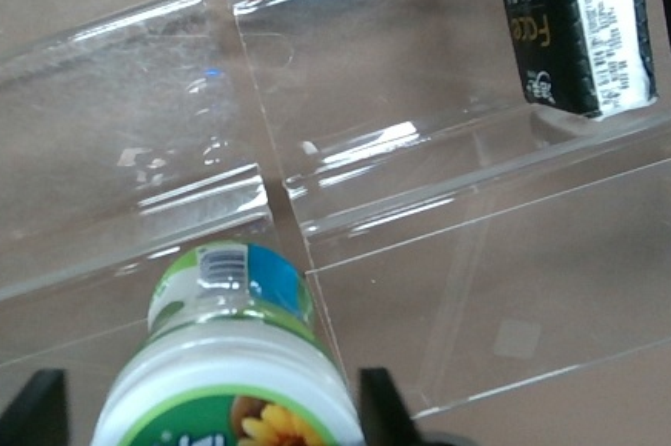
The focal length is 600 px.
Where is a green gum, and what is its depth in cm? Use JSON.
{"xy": [225, 443], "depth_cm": 10.8}
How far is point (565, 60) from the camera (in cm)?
19.5
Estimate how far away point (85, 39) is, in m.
0.317
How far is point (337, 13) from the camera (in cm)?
32.0
